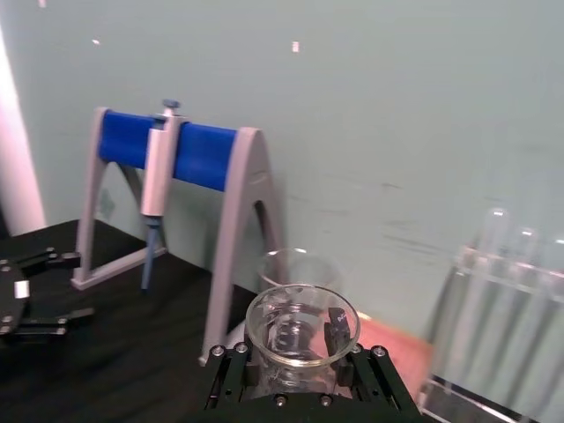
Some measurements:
Operator: Estimate depth: the spot at pixel (x=281, y=301).
Robot: 15.9 centimeters
Operator: Distance from camera to the spot at pixel (x=362, y=249): does it exceed 20 centimeters?
Robot: yes
Operator: camera distance: the spot at pixel (x=19, y=380) less than the spot at pixel (x=164, y=98)?
Robot: yes
Operator: Distance from the spot at pixel (x=389, y=225) to the spot at pixel (x=19, y=380)?
Robot: 44.3 centimeters
Operator: The spot at pixel (x=362, y=137) — depth?
Robot: 38.2 centimeters
Operator: depth of the spot at pixel (x=477, y=331)
Robot: 36.8 centimeters
Operator: Determine whether the spot at pixel (x=389, y=225) is positioned at a distance of less than 64 centimeters from the camera.
Robot: yes
